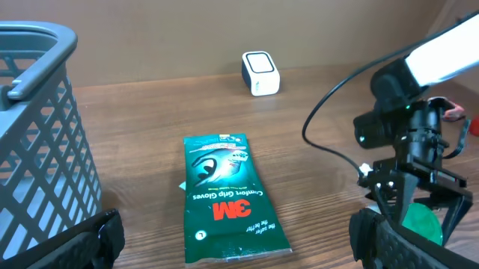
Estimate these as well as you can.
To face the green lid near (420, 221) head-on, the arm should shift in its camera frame down.
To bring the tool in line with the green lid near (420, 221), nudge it right.
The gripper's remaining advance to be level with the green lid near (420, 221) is 16.4 centimeters.
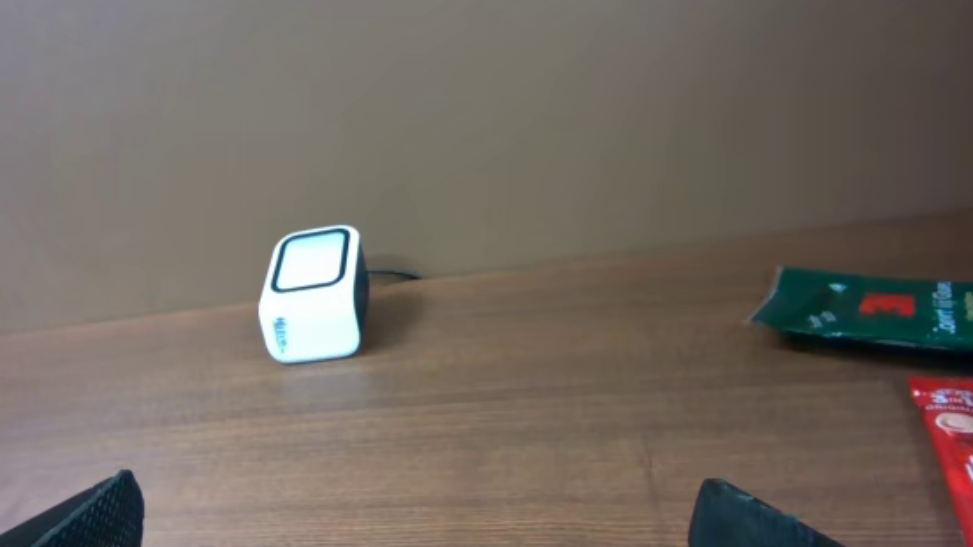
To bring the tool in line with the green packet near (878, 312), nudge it right.
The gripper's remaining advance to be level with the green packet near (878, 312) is 29.0 centimeters.
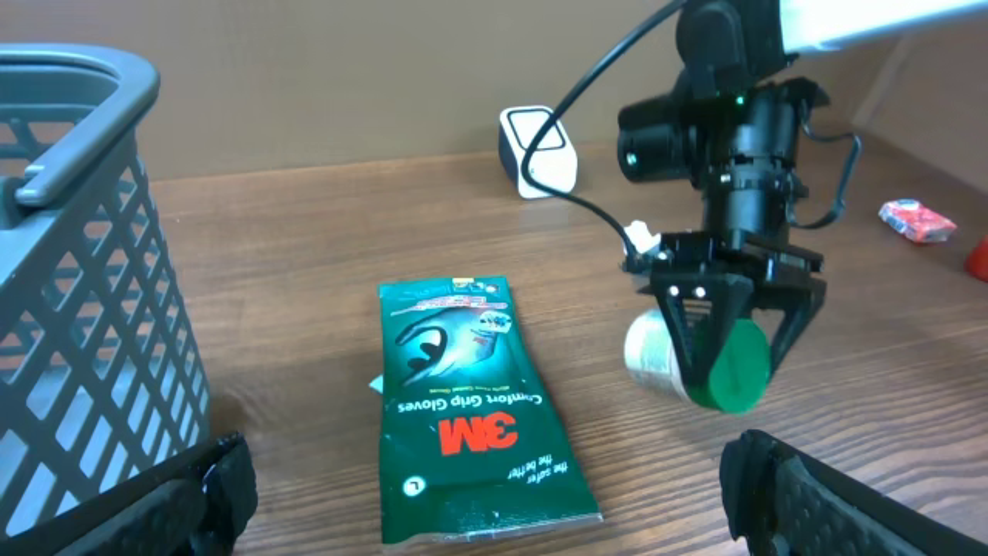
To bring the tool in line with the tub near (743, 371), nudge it right.
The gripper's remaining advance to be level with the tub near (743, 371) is 20.5 centimeters.
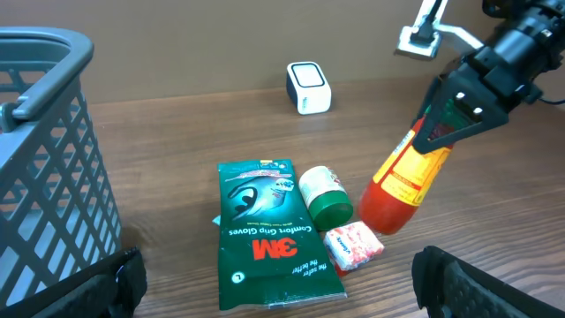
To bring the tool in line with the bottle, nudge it right.
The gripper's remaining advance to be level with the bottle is 19.5 centimeters.
